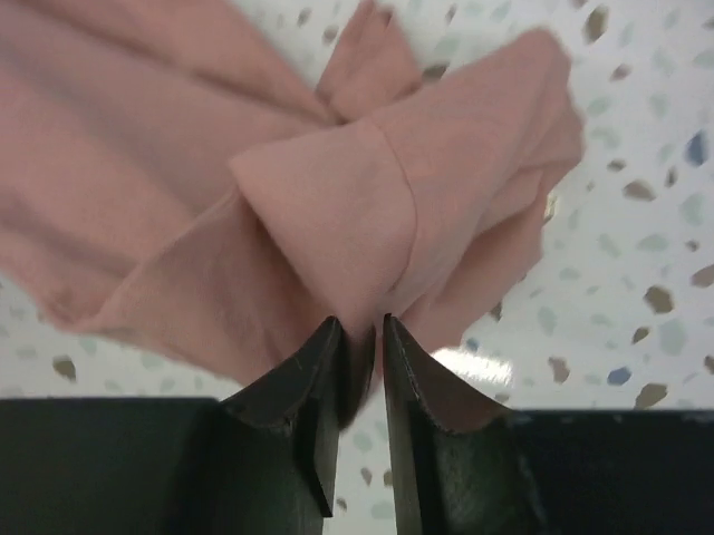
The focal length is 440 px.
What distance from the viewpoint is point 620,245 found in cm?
28.7

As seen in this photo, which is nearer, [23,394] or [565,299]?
[565,299]

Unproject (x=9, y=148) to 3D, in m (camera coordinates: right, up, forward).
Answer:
(-0.219, 0.077, 0.267)

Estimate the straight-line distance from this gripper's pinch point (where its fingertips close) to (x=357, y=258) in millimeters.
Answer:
25

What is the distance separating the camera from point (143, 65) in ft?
0.912

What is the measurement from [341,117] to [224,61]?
8.2cm

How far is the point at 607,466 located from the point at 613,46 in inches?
12.72

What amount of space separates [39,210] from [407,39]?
254 mm

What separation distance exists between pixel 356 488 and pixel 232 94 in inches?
11.12

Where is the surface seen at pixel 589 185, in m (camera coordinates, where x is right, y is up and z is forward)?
(0.146, 0.058, 0.284)

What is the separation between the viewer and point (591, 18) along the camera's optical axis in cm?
27.4

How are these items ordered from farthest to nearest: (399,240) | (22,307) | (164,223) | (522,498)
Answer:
(22,307) → (164,223) → (399,240) → (522,498)

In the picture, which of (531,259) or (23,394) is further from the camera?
(23,394)

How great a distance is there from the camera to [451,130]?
0.193 meters

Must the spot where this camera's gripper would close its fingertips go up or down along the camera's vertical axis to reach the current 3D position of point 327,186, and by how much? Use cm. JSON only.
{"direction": "up", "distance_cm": 5.2}

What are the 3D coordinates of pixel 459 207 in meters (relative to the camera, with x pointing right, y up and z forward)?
(0.038, 0.027, 0.178)

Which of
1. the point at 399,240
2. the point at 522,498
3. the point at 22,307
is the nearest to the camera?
the point at 522,498

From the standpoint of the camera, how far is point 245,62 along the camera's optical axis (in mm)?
276

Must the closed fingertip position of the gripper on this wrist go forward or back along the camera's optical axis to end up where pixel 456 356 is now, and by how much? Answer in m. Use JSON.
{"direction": "forward", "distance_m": 0.150}

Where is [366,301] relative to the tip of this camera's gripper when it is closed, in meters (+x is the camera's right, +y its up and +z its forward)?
(0.002, 0.008, 0.003)

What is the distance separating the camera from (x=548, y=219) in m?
0.287

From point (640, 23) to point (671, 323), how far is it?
19.4 centimetres

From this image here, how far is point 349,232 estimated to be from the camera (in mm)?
161

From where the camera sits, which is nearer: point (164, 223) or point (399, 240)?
point (399, 240)

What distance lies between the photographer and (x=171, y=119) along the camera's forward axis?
27.6 centimetres

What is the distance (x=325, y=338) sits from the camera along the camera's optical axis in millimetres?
119

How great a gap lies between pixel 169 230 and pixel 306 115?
0.111 metres
